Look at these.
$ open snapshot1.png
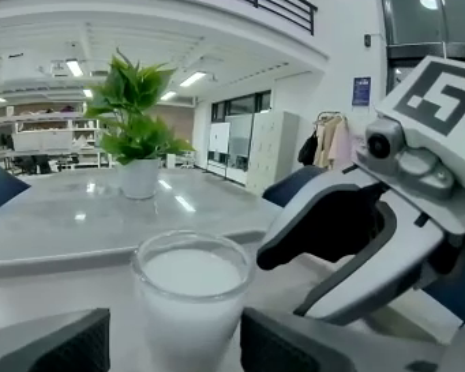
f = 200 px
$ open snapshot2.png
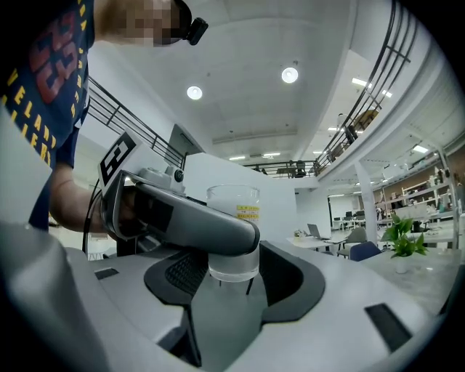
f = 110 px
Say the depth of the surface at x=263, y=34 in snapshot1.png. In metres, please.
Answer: about 2.79 metres
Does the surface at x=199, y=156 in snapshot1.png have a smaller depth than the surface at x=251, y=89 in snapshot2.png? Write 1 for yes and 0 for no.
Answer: 0
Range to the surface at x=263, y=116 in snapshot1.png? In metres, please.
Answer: about 4.35 metres
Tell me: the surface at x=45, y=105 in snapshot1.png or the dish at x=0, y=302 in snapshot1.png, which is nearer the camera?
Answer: the dish at x=0, y=302 in snapshot1.png
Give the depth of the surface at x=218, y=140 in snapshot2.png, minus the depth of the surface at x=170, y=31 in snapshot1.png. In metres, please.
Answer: 4.13 metres
